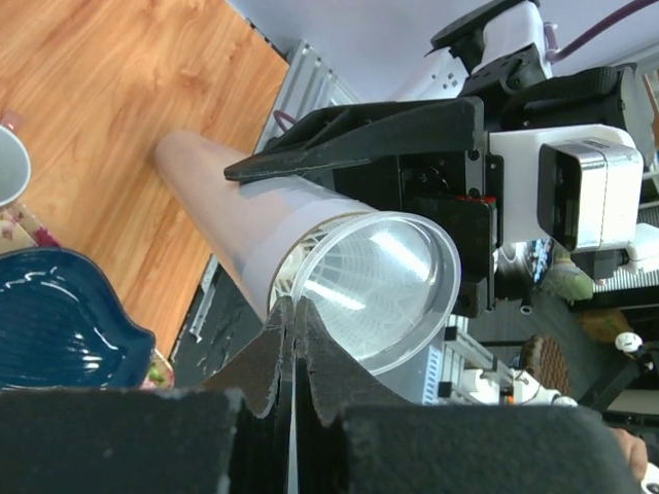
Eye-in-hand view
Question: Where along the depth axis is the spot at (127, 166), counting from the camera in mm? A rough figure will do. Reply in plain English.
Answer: The depth is 469 mm.

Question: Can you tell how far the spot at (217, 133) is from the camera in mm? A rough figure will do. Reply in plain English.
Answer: I'd say 569 mm.

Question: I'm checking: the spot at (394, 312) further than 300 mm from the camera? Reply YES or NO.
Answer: NO

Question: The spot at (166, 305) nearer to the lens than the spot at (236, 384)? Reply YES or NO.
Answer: NO

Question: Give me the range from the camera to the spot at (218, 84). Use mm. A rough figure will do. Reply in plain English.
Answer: Somewhere near 588 mm.

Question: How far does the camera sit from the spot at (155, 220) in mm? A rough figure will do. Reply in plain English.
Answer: It's about 481 mm away.

